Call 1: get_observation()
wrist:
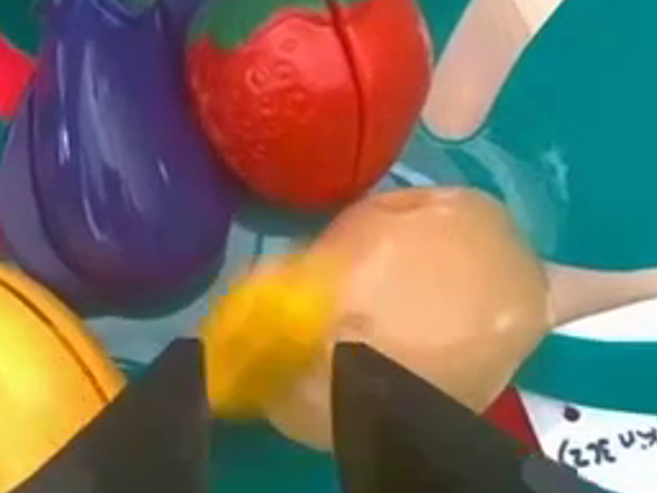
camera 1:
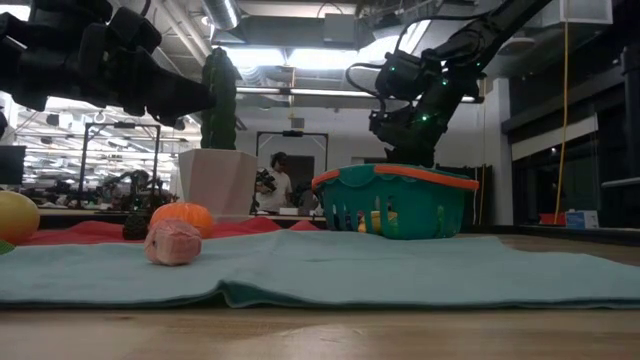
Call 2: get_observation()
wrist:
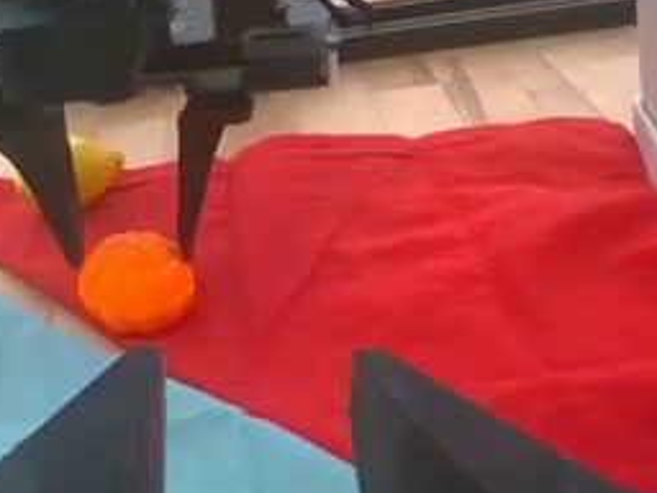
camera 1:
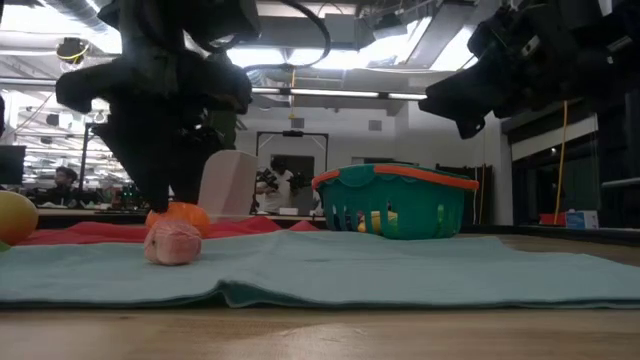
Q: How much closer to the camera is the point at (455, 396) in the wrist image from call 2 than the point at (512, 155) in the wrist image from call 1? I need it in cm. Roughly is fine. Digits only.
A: 8
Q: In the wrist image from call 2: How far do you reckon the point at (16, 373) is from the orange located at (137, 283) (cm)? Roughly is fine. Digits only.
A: 7
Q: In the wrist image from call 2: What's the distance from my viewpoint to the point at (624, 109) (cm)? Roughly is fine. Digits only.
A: 53
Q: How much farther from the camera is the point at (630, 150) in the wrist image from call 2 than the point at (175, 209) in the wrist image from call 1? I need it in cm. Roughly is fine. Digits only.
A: 33
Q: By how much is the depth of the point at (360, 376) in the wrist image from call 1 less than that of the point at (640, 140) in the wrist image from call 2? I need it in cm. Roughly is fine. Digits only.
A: 38
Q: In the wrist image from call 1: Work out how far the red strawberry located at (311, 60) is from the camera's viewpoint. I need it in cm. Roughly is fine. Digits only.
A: 14
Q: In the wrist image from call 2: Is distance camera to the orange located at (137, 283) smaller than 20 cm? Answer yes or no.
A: no
